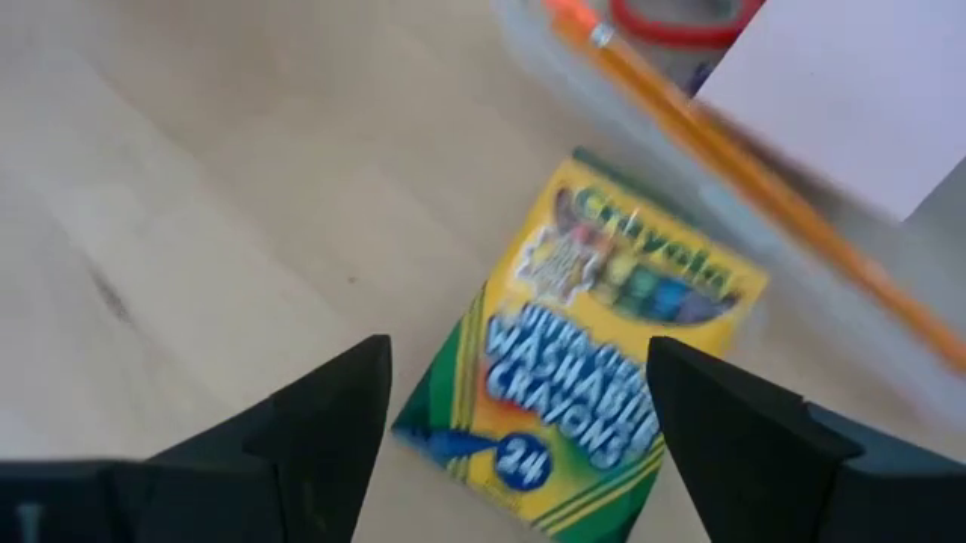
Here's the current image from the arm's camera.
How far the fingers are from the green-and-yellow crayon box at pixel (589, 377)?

42 millimeters.

